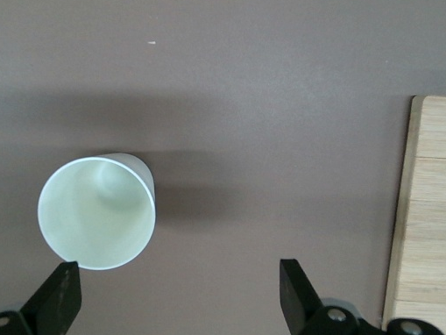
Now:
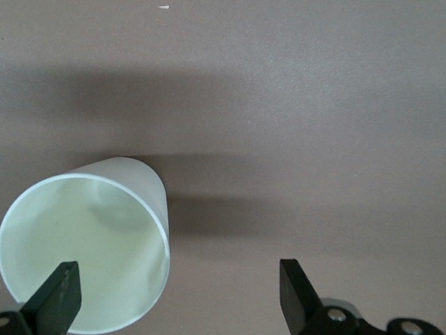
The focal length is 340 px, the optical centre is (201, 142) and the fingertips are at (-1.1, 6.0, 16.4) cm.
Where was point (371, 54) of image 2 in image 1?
[303, 76]
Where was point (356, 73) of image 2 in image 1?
[293, 90]
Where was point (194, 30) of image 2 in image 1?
[174, 59]
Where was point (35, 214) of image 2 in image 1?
[60, 191]
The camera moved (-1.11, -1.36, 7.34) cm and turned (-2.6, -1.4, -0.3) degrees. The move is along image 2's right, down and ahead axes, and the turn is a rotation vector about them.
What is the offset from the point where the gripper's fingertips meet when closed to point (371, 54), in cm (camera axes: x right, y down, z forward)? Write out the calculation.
Same point in image 1: (303, 76)
Lens distortion: small
Corrected for the turn = (303, 76) rotated by (2.6, 1.4, 0.3) degrees = (314, 60)
Disparity in x = 314 - 371 = -57 px
Pixels from centre = 314 - 201 = 113 px
Depth = (focal length * move right - pixels from centre * move ahead) / disparity = (340 * (-1.11) - 113 * 7.34) / (-57) = (-377.4 - 829.42) / (-57) = -1206.82 / (-57) = 21.2 cm
Right of the camera = (x - centre x) * depth / focal length = (371 - 201) * 21.2 / 340 = 10.6 cm
Down from the camera = (y - centre y) * depth / focal length = (54 - 142) * 21.2 / 340 = -5.5 cm
Offset = (right, down, depth) - fingertips = (10.6, -5.5, 21.2) - (-1.1, 6.0, 16.4) = (11.7, -11.5, 4.8) cm
Between the fingers? no
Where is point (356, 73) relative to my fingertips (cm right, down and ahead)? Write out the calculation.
Same point in image 1: (293, 90)
Lens distortion: small
Corrected for the turn = (293, 90) rotated by (2.6, 1.4, 0.3) degrees = (303, 74)
Disparity in x = 303 - 356 = -53 px
Pixels from centre = 303 - 201 = 102 px
Depth = (focal length * move right - pixels from centre * move ahead) / disparity = (340 * (-1.11) - 102 * 7.34) / (-53) = (-377.4 - 748.68) / (-53) = -1126.08 / (-53) = 21.2 cm
Right of the camera = (x - centre x) * depth / focal length = (356 - 201) * 21.2 / 340 = 9.7 cm
Down from the camera = (y - centre y) * depth / focal length = (73 - 142) * 21.2 / 340 = -4.3 cm
Offset = (right, down, depth) - fingertips = (9.7, -4.3, 21.2) - (-1.1, 6.0, 16.4) = (10.8, -10.3, 4.8) cm
Between the fingers? no
